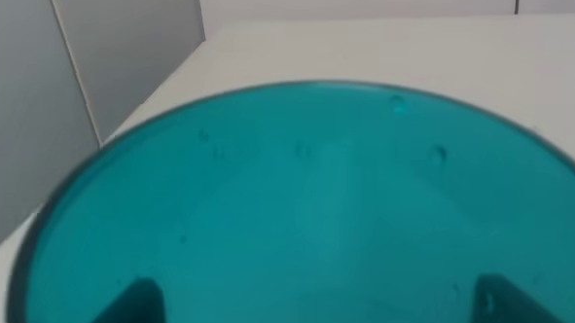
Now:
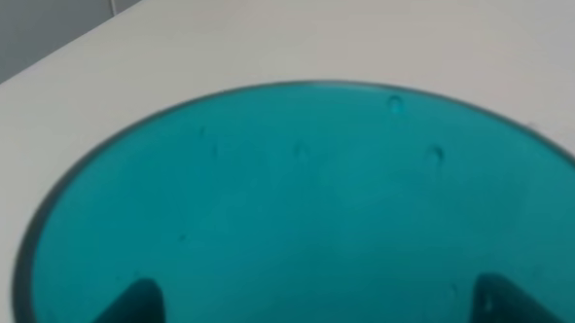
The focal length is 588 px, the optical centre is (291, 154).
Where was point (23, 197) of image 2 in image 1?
out of view
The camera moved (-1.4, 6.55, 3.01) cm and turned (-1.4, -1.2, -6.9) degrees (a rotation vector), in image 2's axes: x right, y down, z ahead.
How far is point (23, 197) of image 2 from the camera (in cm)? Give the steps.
Same point in image 1: out of view, so can't triangulate
Estimated depth ≈ 23.1 cm
